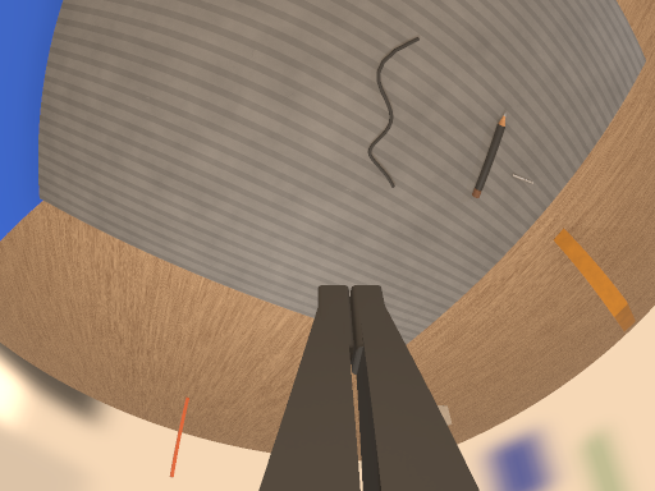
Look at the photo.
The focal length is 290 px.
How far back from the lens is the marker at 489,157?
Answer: 13.4 inches
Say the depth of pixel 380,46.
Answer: 10.6 inches
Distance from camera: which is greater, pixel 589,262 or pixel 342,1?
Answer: Pixel 589,262
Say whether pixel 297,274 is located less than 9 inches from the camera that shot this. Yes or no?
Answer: No
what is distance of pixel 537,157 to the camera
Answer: 13.7 inches
